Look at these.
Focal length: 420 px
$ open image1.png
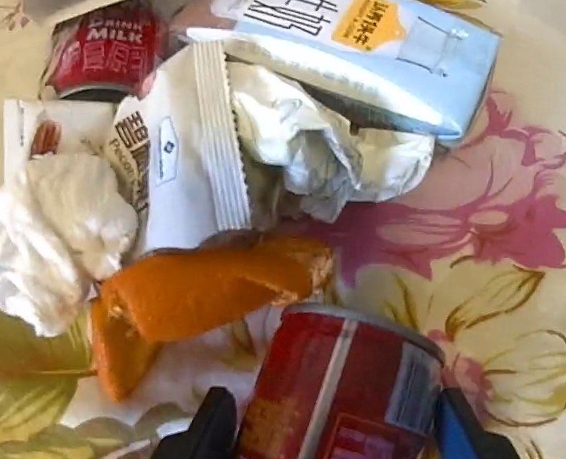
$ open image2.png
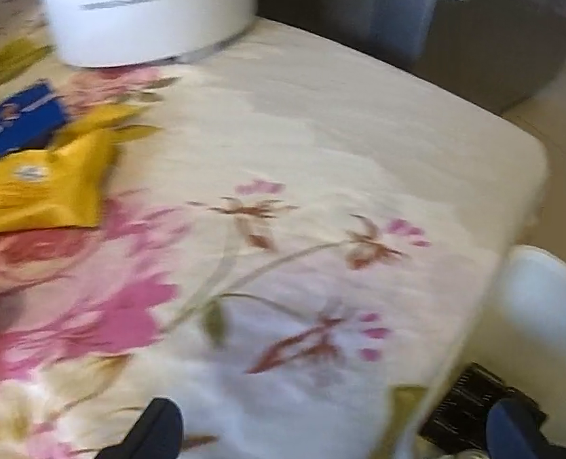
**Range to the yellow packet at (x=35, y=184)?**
It's roughly 9.3 inches from the lens.

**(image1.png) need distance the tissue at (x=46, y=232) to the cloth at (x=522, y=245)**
That's roughly 6.9 inches.

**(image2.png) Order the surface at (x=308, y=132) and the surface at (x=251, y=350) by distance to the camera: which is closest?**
Going with the surface at (x=251, y=350).

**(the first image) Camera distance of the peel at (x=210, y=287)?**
Close to 4.3 inches.

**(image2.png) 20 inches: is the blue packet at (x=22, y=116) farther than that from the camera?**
No

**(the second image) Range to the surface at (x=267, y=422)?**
It's 6.2 inches away.

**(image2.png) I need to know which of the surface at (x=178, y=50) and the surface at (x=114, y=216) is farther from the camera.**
That would be the surface at (x=178, y=50).

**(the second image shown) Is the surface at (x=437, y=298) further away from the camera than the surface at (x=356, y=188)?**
No

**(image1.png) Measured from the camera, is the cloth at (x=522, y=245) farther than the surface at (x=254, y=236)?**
Yes

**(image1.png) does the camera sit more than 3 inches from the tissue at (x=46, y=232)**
Yes

